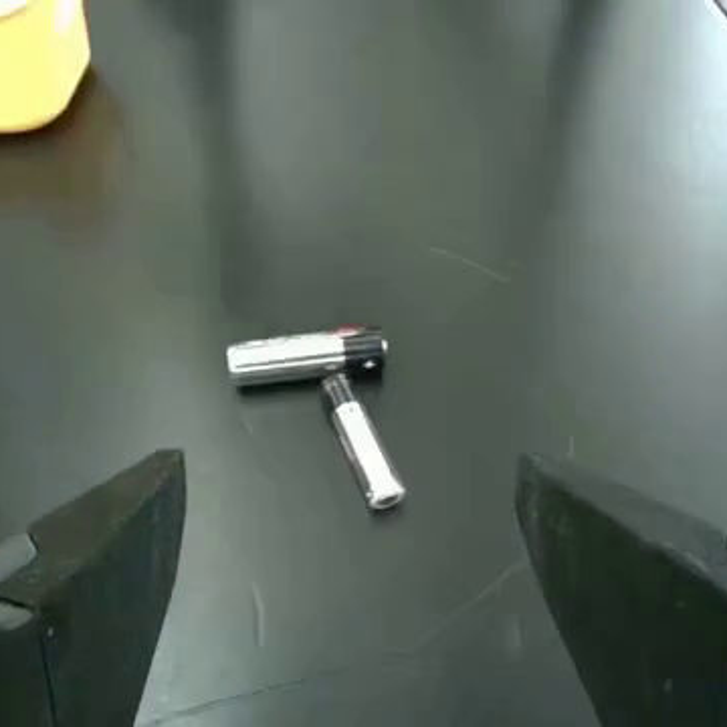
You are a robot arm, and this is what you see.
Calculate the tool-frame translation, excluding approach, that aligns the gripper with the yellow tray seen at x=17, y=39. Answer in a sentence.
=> It's 14cm to the left and 10cm up in the gripper's frame.
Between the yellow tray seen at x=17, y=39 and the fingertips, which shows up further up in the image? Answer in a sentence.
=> The yellow tray seen at x=17, y=39 is further up in the image.
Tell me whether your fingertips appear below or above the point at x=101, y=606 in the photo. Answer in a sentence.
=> The fingertips appear above the point at x=101, y=606 in the photo.
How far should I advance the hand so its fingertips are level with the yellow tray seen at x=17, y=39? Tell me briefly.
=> 24cm ahead.
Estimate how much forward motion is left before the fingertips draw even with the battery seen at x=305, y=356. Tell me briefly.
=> Around 11cm to go.
